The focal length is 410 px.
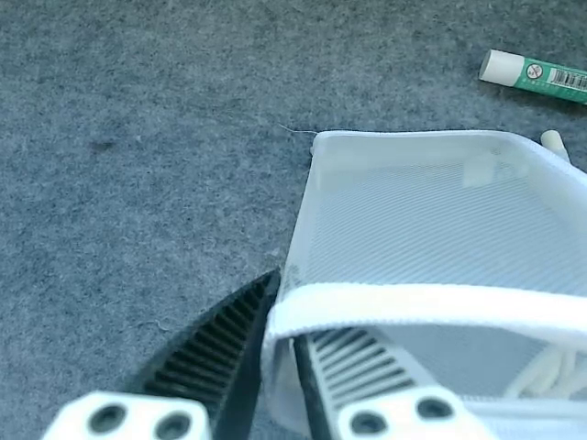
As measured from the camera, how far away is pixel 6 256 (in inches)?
11.77

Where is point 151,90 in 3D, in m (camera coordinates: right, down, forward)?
(-0.106, -0.098, 0.309)

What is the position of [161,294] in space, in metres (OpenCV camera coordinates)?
(-0.092, 0.051, 0.287)

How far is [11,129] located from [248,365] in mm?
310

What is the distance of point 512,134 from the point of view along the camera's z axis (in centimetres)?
27.2

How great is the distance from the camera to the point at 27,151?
309mm

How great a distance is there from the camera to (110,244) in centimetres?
29.5

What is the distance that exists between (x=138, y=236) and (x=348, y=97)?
7.09 inches

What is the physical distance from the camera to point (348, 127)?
29.5cm

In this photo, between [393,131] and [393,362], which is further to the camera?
[393,131]

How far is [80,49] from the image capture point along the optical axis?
1.044 feet

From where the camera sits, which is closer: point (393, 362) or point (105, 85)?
point (393, 362)

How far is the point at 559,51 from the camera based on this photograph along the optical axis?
0.955 ft

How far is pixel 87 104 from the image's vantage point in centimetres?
31.1

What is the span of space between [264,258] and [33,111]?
8.26 inches

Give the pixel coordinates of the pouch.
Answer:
(432,220)

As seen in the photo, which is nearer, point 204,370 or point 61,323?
point 204,370

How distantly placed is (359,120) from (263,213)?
0.095 metres
